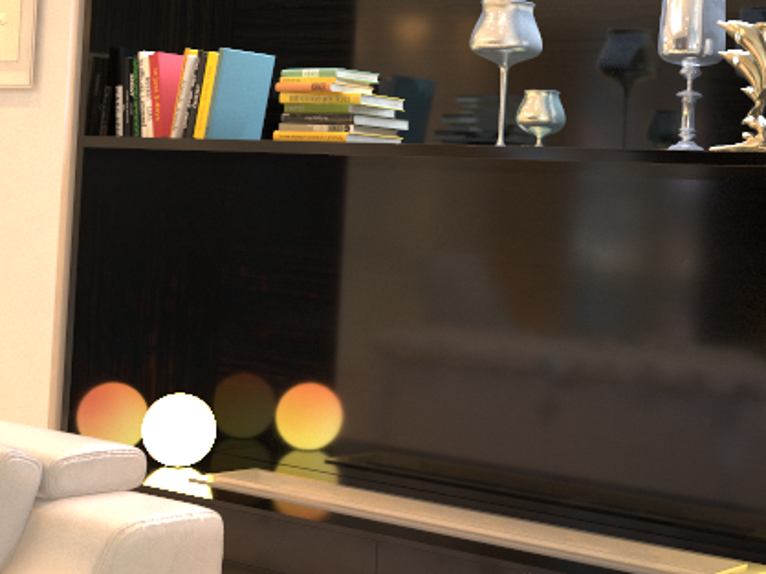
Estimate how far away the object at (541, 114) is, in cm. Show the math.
Edge pixels: (540, 89), (540, 146)
Real size ≈ 14.2 cm
Size in the image = 146 - 89 = 57 px
Focal length ≈ 1630 px
Depth = focal length · real size / size in the image = 1630 · 14.2 / 57 = 406.1 cm
